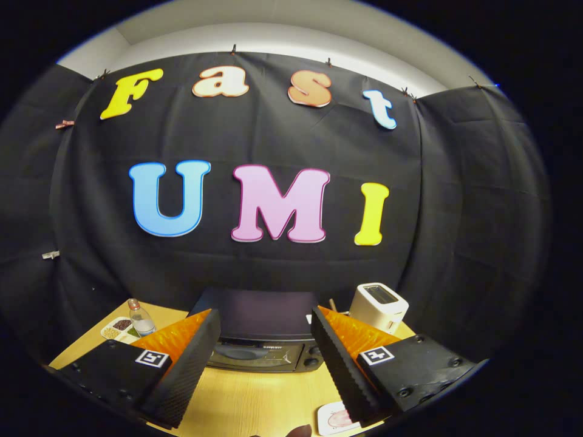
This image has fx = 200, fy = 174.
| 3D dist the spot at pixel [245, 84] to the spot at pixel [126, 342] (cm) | 118 |
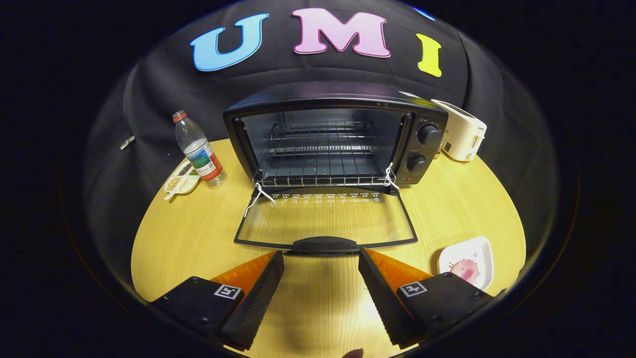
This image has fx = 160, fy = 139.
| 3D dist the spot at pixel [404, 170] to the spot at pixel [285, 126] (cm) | 34 |
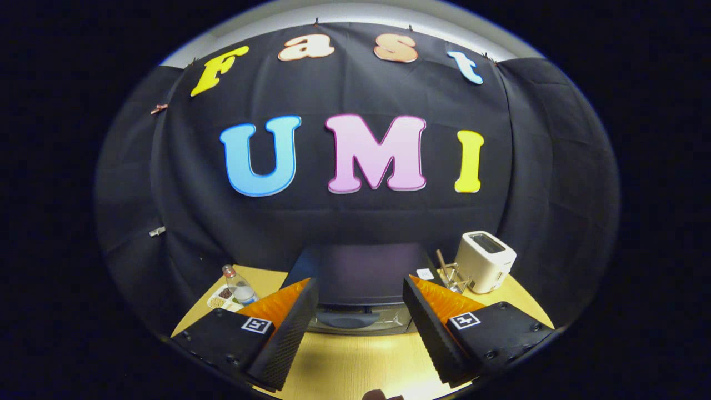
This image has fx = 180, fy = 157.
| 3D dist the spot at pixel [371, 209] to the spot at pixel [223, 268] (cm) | 51 |
